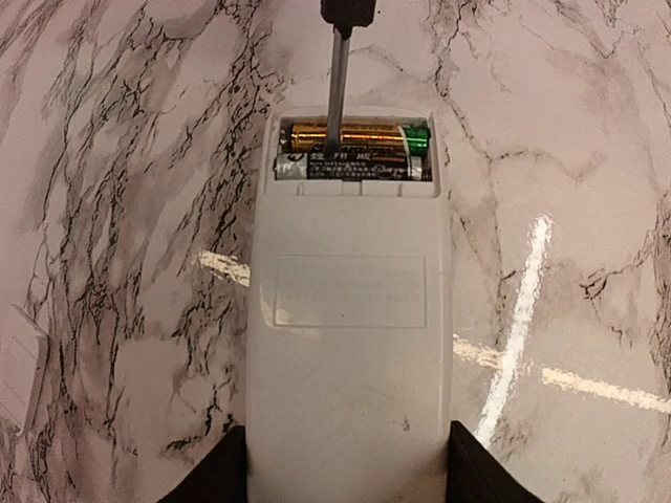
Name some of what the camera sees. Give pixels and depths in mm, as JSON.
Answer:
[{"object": "white remote control", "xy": [346, 346], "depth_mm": 84}, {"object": "dark battery", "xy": [351, 166], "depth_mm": 97}, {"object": "gold battery", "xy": [351, 136], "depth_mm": 99}]

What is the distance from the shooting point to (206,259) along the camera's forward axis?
109 mm

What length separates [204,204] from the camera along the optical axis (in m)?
0.113

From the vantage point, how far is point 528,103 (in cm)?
11.5

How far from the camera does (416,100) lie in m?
0.116

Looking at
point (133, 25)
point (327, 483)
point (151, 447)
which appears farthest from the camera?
point (133, 25)

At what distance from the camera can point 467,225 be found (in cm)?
10.8

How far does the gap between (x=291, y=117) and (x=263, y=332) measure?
0.064 meters

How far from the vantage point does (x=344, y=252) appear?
0.295 ft

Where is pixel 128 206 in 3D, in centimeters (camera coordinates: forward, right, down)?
(11.4, -7.9, -1.9)

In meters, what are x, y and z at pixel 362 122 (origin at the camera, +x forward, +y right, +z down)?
(0.101, 0.006, -0.041)

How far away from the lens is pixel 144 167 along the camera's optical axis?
11.7 cm

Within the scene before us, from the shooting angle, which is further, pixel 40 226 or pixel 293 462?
pixel 40 226

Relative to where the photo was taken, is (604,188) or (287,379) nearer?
(287,379)

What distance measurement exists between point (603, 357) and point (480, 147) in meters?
0.087

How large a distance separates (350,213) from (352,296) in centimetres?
2.2

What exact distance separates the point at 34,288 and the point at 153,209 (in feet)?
0.231

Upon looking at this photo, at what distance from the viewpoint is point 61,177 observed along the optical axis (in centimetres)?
11.9
